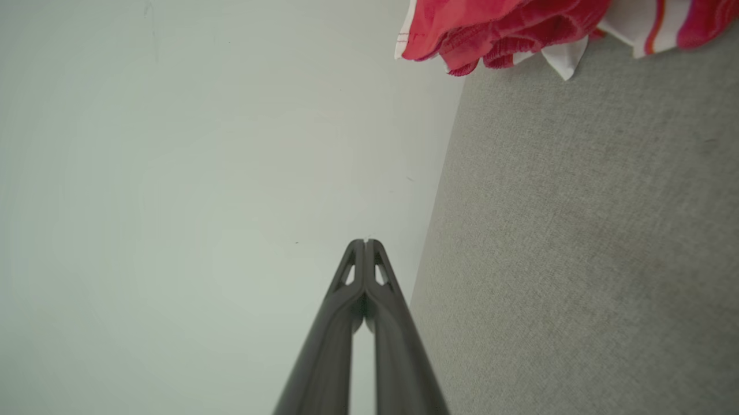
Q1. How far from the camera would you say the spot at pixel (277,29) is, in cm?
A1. 40.1 centimetres

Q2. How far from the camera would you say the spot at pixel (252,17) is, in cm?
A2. 40.0 centimetres

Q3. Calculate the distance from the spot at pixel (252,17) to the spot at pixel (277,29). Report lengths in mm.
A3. 41 millimetres

